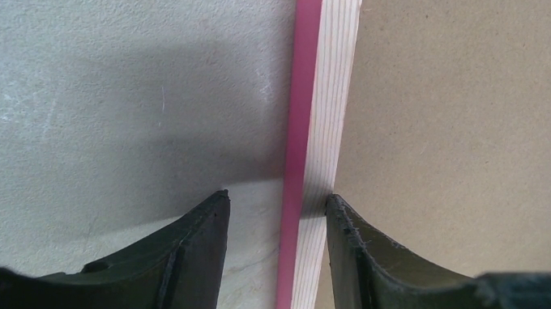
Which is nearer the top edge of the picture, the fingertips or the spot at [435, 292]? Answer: The fingertips.
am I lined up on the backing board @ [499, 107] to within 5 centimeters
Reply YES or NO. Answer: NO.
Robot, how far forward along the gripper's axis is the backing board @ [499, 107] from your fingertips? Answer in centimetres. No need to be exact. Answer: 6 centimeters.
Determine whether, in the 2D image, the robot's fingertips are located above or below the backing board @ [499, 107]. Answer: Below.
